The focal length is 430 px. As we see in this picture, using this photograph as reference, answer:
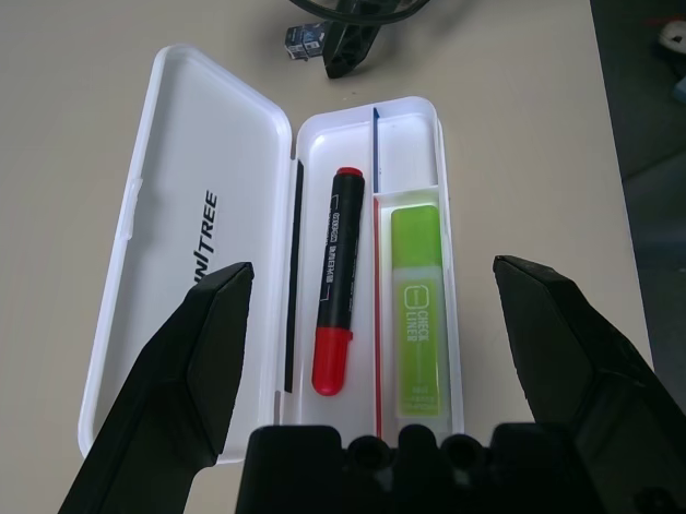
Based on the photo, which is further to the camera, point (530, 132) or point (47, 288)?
point (47, 288)

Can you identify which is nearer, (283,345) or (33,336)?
(283,345)

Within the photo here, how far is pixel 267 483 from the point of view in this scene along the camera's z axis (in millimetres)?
60

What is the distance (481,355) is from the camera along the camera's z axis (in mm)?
213

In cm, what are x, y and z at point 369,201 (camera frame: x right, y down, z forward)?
(1.6, -3.3, 25.4)

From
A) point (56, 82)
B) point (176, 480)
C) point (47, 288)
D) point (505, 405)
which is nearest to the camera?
point (176, 480)

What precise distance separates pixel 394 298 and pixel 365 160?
0.294ft

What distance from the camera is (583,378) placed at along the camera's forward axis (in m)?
0.080

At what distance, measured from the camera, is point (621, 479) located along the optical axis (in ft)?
0.239

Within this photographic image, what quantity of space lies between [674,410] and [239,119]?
23.5 cm

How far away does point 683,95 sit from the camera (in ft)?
3.360

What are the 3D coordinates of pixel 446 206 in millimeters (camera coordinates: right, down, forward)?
(57, -28, 241)

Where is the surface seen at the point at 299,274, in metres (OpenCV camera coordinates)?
(-0.025, 0.010, 0.252)

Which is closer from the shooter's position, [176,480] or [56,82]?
[176,480]

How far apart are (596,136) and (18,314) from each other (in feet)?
1.299

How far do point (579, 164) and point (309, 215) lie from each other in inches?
6.04

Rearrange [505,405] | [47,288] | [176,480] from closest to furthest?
[176,480] < [505,405] < [47,288]

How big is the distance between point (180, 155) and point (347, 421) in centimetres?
15.5

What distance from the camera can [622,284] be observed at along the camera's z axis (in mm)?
205

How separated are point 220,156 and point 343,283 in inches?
3.68

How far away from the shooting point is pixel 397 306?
23.1 cm

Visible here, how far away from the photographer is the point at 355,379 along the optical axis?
22.4 centimetres

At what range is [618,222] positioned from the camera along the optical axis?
215mm
